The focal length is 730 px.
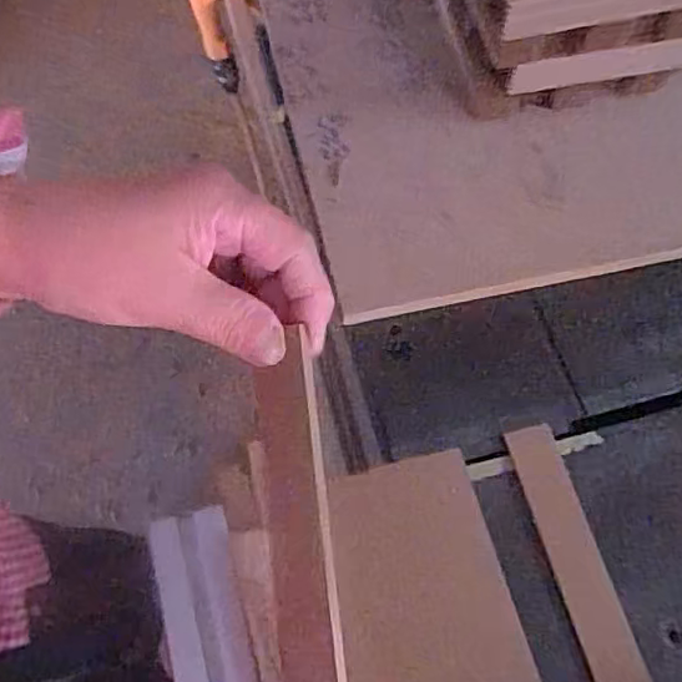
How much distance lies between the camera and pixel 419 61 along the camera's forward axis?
1.701 feet

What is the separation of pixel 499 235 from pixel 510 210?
0.021 m

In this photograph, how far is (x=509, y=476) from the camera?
17.23 inches

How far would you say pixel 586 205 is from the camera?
48.7cm

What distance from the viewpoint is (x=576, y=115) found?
0.506 meters

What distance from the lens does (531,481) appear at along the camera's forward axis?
1.434 ft

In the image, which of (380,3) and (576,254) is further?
(380,3)

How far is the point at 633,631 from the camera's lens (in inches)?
16.21

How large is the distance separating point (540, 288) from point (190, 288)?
0.915ft

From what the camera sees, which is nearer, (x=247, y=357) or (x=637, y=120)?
(x=247, y=357)

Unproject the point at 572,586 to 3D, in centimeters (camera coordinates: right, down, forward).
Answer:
(12.8, 13.5, 42.0)

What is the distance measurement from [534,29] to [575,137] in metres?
0.101

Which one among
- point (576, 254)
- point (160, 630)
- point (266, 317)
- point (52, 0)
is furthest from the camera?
point (52, 0)

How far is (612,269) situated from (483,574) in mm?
209

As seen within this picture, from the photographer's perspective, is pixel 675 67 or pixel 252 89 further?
pixel 252 89

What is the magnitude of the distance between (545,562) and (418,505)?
77mm

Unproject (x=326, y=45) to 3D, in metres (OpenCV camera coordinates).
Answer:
(-0.011, -0.217, 0.524)

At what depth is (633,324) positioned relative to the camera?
47.1 centimetres

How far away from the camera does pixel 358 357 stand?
455 mm

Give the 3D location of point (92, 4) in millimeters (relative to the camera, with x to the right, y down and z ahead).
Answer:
(-558, -758, 1575)

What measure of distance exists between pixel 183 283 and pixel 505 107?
1.087 feet

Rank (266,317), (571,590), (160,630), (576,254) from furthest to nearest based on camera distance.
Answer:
(576,254)
(571,590)
(160,630)
(266,317)

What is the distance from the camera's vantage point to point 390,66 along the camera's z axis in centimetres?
51.8
